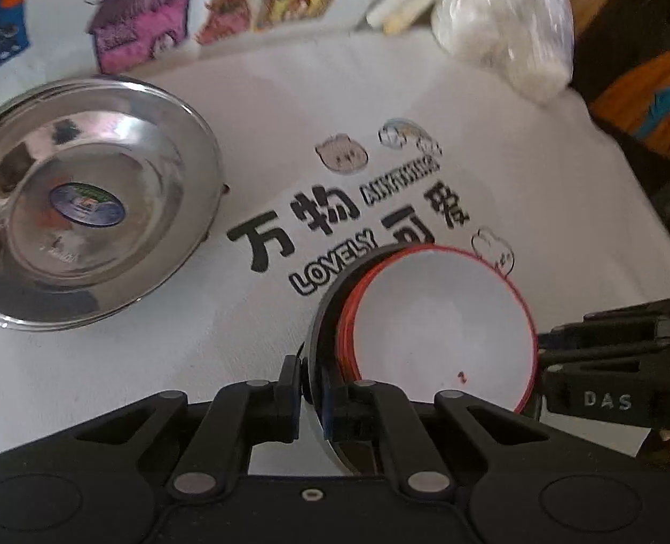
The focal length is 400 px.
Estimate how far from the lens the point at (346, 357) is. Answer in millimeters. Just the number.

142

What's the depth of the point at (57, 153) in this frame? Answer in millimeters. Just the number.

187

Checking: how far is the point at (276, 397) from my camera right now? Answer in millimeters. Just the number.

105

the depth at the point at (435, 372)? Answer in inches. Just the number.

6.4

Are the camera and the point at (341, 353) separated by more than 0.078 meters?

Yes.

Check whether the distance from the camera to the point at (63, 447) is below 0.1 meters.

Yes.

